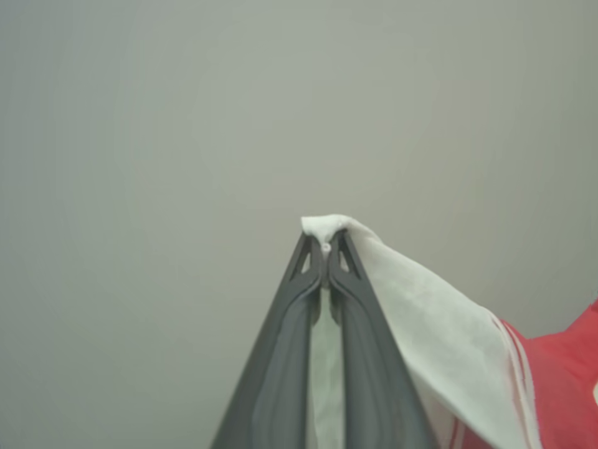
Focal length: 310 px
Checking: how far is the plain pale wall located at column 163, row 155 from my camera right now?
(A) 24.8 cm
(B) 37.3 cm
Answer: (B) 37.3 cm
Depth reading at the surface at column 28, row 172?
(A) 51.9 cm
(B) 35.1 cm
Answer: (B) 35.1 cm
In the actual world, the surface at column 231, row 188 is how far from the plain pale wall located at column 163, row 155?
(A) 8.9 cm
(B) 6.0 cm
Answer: (A) 8.9 cm
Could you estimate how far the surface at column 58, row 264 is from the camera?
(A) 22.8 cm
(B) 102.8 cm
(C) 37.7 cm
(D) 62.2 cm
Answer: (C) 37.7 cm
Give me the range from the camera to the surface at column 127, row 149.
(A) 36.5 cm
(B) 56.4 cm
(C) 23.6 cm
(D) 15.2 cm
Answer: (A) 36.5 cm
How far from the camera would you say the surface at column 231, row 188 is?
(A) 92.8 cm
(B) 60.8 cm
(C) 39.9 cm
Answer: (C) 39.9 cm
